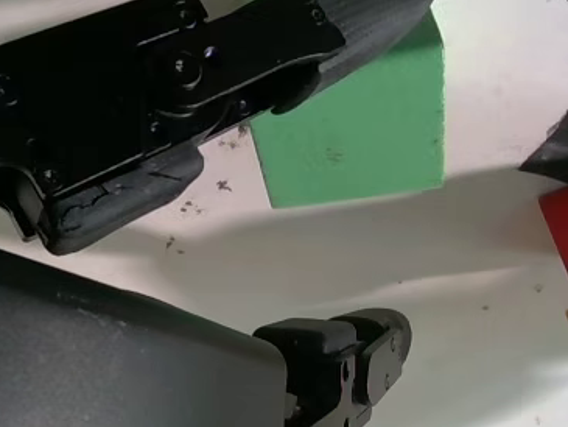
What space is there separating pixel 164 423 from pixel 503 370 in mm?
298

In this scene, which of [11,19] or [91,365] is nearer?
[91,365]

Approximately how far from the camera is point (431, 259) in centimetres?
26.9

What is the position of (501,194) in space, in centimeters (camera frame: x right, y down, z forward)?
(8.2, -0.8, 24.0)

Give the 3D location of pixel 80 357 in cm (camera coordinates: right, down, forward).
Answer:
(-2.2, 1.6, 6.6)

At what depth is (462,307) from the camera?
29.6cm

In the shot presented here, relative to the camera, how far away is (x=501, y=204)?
24.4cm

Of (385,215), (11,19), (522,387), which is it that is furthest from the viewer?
(522,387)

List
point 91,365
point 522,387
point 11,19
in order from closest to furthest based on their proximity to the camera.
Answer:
point 91,365 → point 11,19 → point 522,387

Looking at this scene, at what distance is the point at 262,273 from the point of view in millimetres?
273

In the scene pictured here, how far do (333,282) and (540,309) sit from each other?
101 millimetres

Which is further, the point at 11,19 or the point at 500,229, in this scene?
the point at 500,229

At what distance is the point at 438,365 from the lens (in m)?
0.335

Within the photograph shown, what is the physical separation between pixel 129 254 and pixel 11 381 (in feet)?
0.673

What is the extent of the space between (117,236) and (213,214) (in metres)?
0.043

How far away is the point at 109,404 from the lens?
0.069 meters

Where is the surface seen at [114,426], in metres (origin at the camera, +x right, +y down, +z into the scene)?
(-0.020, 0.025, 0.070)

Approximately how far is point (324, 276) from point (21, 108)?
21.0 cm

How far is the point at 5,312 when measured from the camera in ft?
0.195

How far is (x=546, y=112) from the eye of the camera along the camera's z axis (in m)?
0.211

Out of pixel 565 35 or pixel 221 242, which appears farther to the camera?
pixel 221 242

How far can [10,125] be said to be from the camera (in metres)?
0.076
